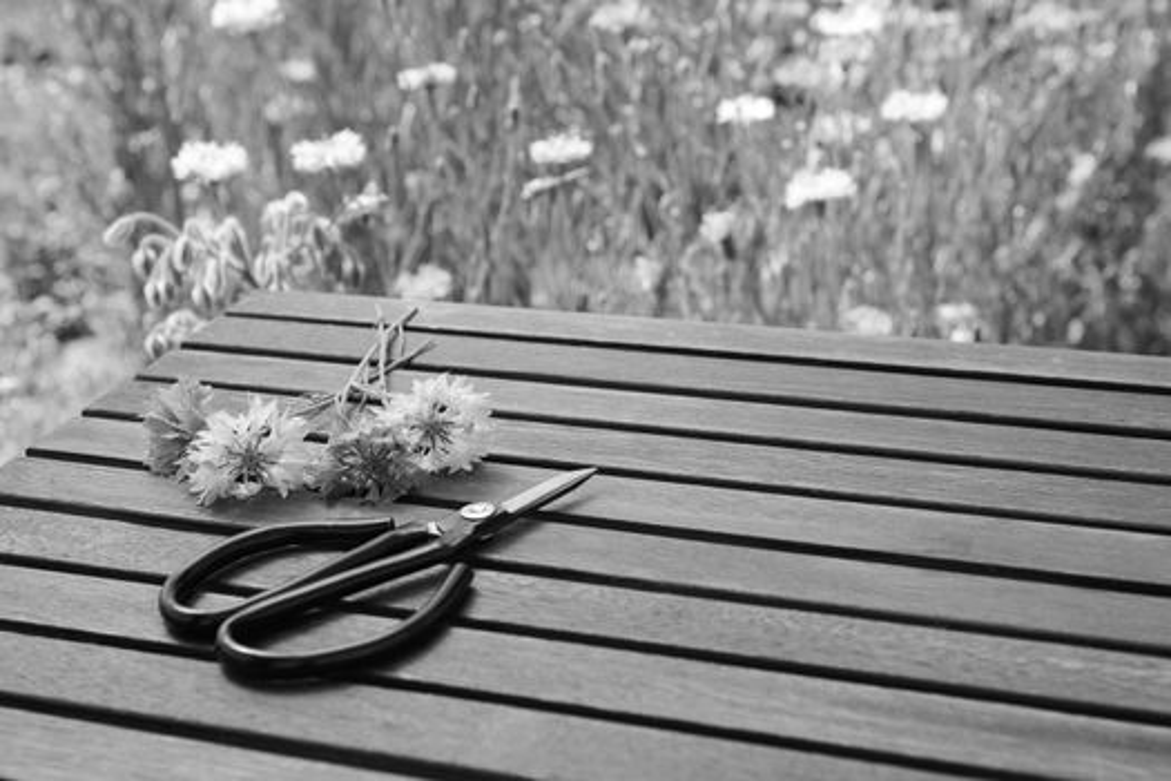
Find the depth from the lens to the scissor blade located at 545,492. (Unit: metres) Around 0.987 metres.
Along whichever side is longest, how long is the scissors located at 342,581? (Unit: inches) Around 6.4 inches.
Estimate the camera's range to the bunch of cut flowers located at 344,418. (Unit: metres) Around 1.033 metres.
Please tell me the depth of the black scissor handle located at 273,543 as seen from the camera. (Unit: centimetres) Around 96.5 centimetres.
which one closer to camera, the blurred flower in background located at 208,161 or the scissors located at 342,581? The scissors.
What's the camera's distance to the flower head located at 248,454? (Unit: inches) Around 39.5 inches.
